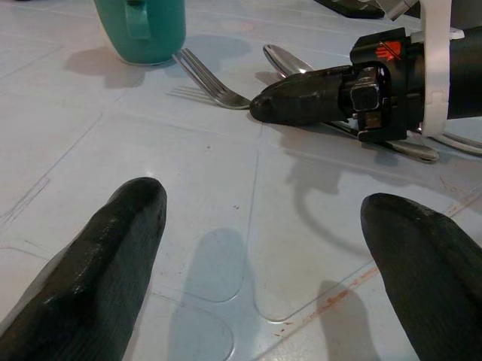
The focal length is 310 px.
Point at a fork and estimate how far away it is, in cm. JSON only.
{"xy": [221, 94], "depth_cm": 24.0}
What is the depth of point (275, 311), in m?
0.118
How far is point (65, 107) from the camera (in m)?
0.216
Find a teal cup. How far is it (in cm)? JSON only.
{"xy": [144, 30], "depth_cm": 23.5}
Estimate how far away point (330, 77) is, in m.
0.189
